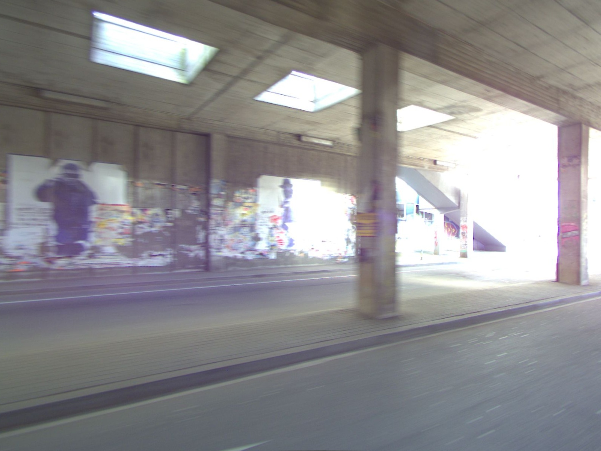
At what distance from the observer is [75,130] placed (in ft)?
35.6

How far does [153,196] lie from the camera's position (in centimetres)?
1193

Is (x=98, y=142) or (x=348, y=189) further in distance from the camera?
(x=348, y=189)

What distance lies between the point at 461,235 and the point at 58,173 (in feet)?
60.1

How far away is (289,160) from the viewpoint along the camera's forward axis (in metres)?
14.4

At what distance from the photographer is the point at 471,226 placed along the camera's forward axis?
24.5 m

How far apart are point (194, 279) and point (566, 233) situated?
33.8ft

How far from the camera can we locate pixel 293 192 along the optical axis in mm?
14462

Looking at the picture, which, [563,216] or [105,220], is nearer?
[563,216]

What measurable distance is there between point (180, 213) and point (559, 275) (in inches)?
445

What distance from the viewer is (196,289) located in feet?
29.8

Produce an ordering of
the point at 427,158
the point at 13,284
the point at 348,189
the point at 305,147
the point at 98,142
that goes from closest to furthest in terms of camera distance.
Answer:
the point at 13,284, the point at 98,142, the point at 305,147, the point at 348,189, the point at 427,158

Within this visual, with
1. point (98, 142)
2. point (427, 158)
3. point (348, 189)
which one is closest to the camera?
point (98, 142)

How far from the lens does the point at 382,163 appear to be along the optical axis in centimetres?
560

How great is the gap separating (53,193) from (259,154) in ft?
20.8

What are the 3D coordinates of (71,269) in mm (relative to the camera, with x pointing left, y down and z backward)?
(6445, 1203, -10860)

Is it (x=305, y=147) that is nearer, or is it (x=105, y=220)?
(x=105, y=220)

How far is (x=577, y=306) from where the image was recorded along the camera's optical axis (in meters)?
6.86

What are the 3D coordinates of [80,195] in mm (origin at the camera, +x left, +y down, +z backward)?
(6233, -815, -10932)

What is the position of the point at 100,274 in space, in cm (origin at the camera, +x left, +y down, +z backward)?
(578, 137, -1111)

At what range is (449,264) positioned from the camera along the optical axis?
15.2 meters

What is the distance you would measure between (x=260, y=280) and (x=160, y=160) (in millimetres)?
4980

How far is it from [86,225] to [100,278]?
1560 mm
